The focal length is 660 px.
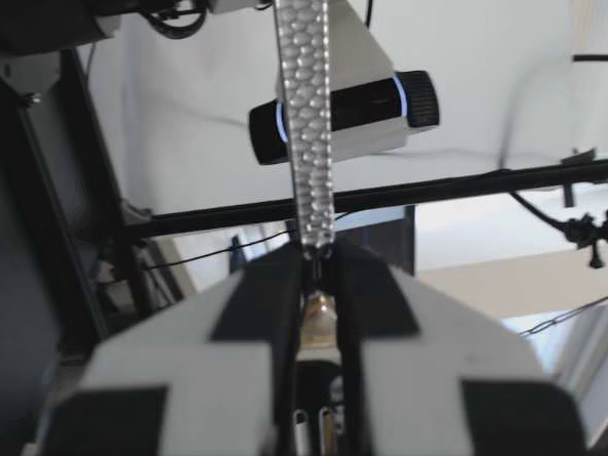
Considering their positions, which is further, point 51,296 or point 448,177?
point 448,177

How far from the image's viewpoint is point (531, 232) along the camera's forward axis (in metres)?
2.81

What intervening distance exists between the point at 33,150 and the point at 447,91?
53.2 centimetres

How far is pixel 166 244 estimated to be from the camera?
865 mm

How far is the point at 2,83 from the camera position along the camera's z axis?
508 millimetres

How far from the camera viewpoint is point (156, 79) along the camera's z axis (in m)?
0.86

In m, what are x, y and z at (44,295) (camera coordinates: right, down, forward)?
(-0.226, 0.059, 0.577)

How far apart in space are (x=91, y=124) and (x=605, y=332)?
320.1 centimetres

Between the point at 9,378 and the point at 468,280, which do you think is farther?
the point at 468,280

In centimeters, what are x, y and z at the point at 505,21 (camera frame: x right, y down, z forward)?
(26.2, -27.0, 84.1)

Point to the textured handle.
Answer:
(302,136)

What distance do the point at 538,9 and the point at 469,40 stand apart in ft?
0.32

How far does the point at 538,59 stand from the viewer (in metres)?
0.85

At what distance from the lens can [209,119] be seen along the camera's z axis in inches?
33.90

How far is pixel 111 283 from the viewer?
32.17 inches

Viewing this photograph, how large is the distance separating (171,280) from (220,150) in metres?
0.19

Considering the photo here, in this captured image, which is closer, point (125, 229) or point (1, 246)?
point (1, 246)

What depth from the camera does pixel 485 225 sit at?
2.78 m
